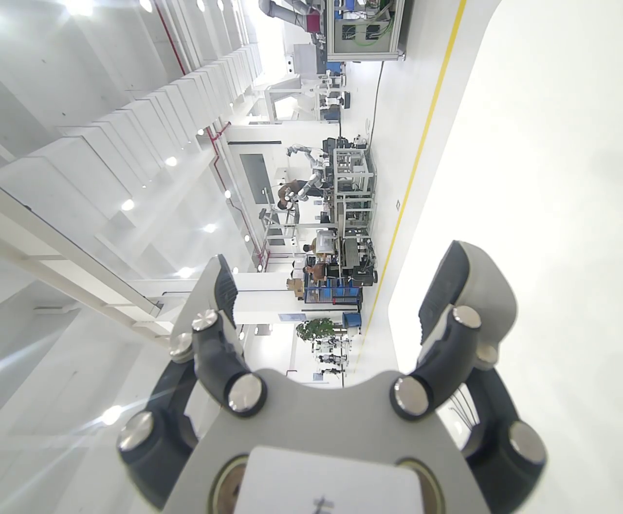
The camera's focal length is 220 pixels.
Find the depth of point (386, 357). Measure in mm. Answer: 3705 mm
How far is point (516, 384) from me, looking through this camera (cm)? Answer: 30.4 cm
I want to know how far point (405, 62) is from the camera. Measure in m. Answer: 2.643 m
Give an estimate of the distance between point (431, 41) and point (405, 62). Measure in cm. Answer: 74.0 cm
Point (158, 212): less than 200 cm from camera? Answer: no
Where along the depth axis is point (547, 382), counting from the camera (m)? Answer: 0.261 m
